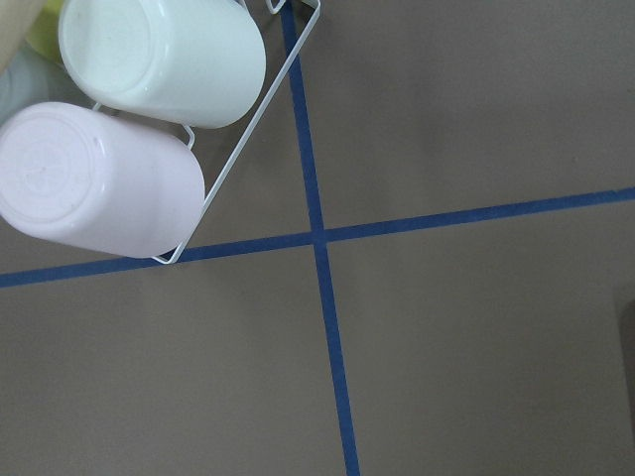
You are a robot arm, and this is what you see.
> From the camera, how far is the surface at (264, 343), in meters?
Around 0.346 m
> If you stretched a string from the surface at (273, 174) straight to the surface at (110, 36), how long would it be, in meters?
Around 0.170 m
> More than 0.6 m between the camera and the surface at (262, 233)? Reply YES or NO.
NO
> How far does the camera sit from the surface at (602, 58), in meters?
Around 0.359 m
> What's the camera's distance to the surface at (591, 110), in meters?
Around 0.358 m
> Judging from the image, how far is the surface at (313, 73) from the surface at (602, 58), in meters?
Around 0.227 m
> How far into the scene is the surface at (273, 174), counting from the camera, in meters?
Around 0.350 m
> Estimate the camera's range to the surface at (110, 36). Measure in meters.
Around 0.192 m
